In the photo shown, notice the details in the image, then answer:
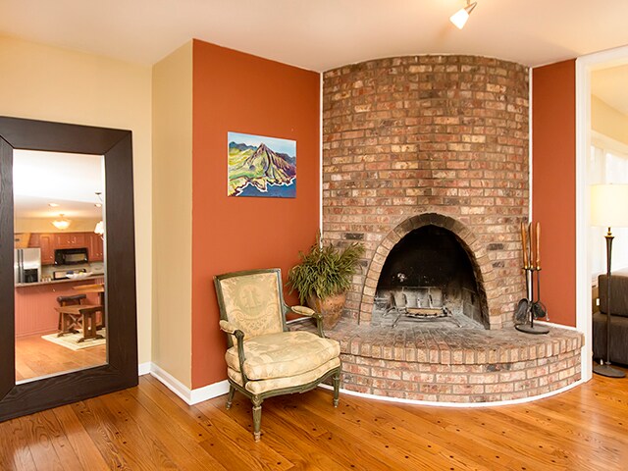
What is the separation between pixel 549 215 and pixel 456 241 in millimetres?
805

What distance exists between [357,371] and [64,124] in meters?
2.91

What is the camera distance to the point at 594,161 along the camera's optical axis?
5.01m

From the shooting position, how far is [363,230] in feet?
12.4

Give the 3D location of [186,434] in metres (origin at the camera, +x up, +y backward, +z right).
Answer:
(-1.27, -2.74, -0.81)

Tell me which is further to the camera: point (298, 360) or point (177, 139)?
point (177, 139)

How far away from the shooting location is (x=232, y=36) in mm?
3105

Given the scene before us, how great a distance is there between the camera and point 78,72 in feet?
11.0

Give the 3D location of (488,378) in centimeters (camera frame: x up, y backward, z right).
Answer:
(-104, -313, 127)

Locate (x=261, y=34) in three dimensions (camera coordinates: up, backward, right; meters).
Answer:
(1.44, -3.08, -0.38)

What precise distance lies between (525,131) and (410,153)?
3.51 ft

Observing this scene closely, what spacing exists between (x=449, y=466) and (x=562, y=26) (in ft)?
9.59

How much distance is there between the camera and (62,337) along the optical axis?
3266 mm

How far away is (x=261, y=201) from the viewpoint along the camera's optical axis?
3.57 meters

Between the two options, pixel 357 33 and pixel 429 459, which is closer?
pixel 429 459

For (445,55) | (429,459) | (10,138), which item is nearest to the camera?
(429,459)

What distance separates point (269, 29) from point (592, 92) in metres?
3.67

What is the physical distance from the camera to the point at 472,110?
11.8 feet

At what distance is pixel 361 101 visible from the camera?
374cm

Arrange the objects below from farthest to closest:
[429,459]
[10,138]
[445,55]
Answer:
[445,55] → [10,138] → [429,459]

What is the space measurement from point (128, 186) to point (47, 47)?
1.15m

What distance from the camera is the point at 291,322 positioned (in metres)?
3.82
